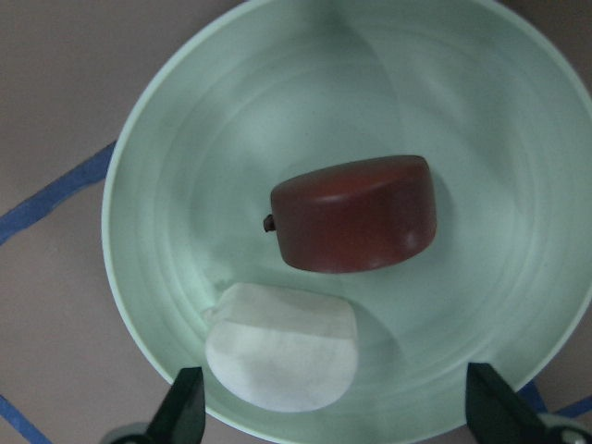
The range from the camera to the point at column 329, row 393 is 17.1 centimeters.
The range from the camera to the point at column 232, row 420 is 19.2 centimeters.
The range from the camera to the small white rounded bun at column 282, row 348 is 16.9 centimeters.
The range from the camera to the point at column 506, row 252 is 19.5 centimeters.
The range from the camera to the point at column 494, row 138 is 17.6 centimeters.
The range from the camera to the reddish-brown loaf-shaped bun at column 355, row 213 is 14.5 centimeters.
